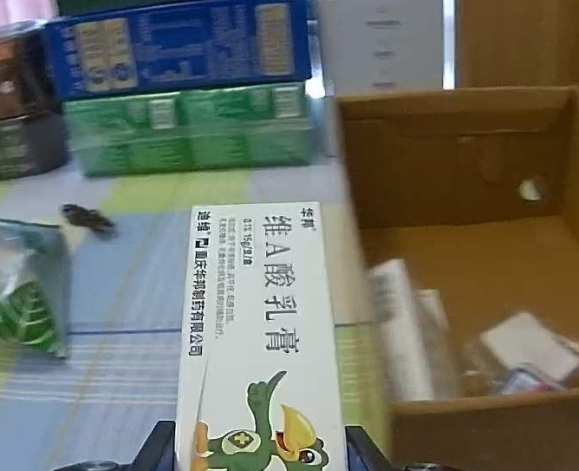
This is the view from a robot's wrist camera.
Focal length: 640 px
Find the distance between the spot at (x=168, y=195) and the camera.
26 inches
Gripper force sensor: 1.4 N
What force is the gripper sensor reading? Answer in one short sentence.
The gripper force sensor reads 1.4 N.
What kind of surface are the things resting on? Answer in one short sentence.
They are resting on a surface covered with a checked cloth in pale blue and yellow-green.
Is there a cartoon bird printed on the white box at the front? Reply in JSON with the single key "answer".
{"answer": "yes"}
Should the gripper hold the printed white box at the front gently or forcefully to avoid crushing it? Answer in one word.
Gently
